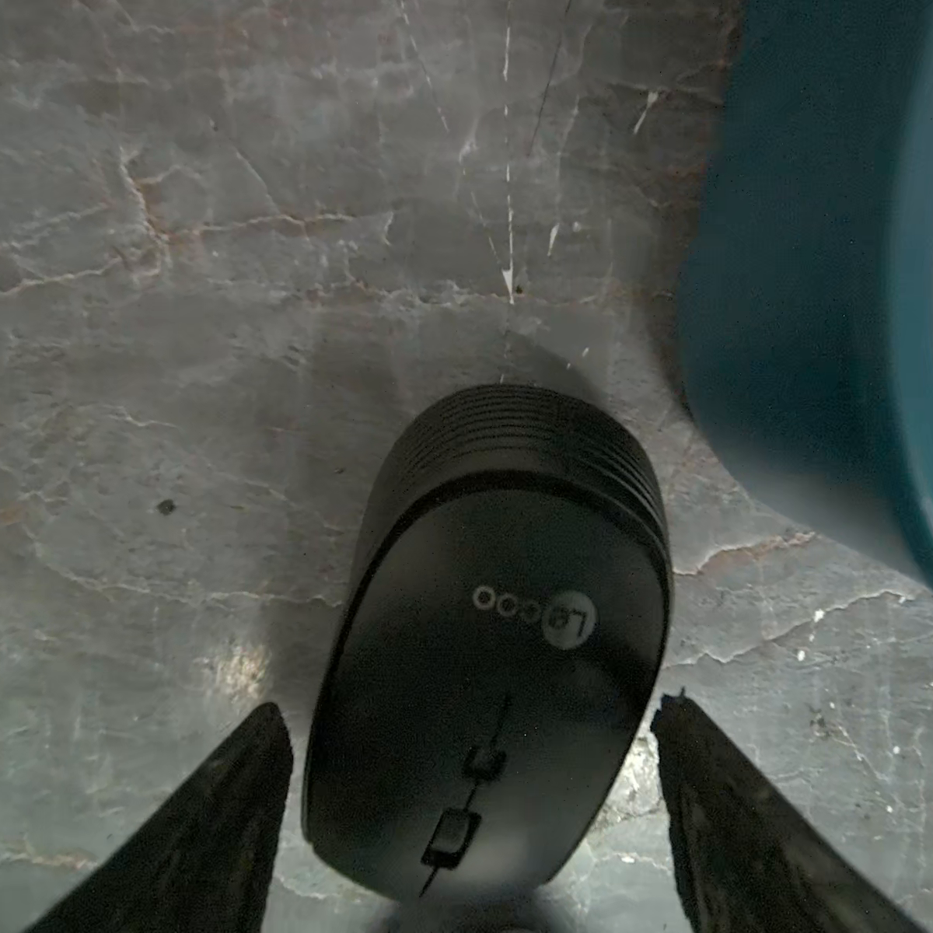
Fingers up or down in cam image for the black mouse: up
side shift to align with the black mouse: right: 4 millimeters
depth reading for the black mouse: 83 millimeters
